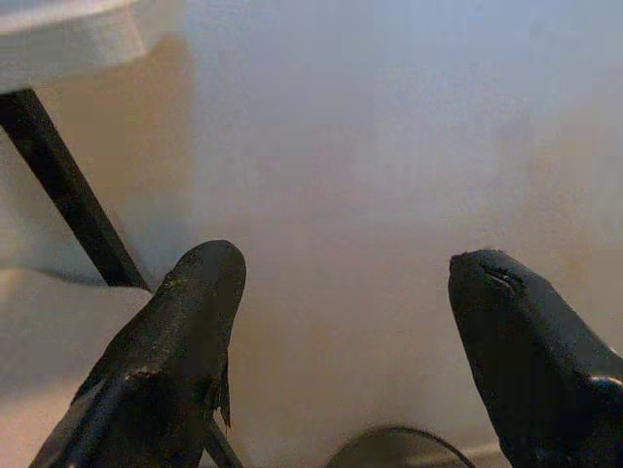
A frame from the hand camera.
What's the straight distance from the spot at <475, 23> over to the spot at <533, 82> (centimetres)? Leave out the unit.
7.9
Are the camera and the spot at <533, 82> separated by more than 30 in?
No.
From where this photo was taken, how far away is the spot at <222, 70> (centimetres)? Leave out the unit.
29.5
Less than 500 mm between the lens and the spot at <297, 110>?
Yes.
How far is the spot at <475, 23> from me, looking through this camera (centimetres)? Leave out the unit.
29.8
